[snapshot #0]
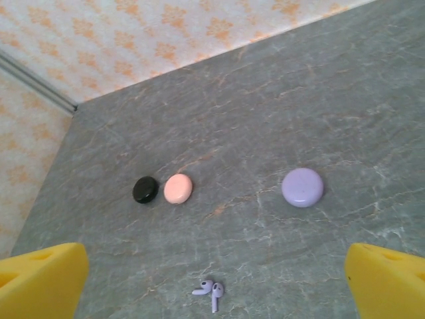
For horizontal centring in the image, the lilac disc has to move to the left.
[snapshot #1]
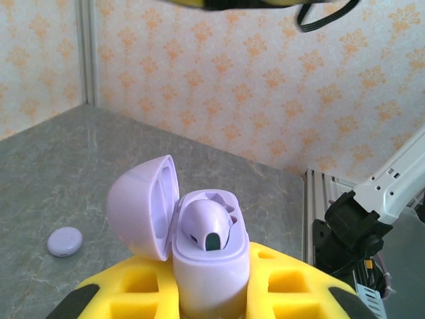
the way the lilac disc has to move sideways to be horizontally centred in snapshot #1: right.
